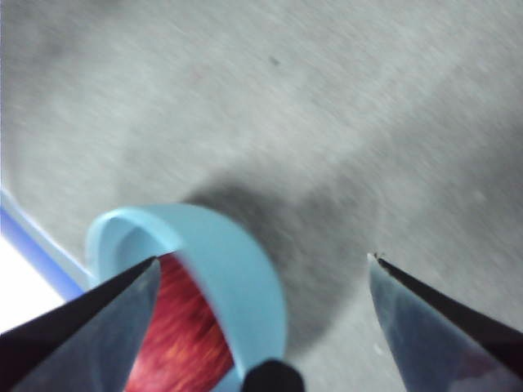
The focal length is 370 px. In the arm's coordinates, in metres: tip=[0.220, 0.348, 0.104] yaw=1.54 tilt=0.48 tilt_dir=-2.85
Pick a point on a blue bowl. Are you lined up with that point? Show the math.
Blue bowl: at (233, 273)
Spot straight below the gripper: (290, 249)
Error right in the picture ≈ -0.026 m
Error up in the picture ≈ -0.011 m
Picture right, in the arm's axes = (cos(yaw), sin(yaw)) = (cos(1.54), sin(1.54)) = (0.031, 1.000)
Picture up, in the arm's axes = (-sin(yaw), cos(yaw)) = (-1.000, 0.031)
Move = error right × picture right + error up × picture up = -0.026 × (0.031, 1.000) + (-0.011) × (-1.000, 0.031) = (0.010, -0.026) m
Goal = tip + move = (0.220, 0.348) + (0.010, -0.026) = (0.230, 0.322) m
Length of the move = √(0.010² + (-0.026)²) = 0.028 m
Lined up (within 0.02 m)? 0.028 ≥ 0.02, so no
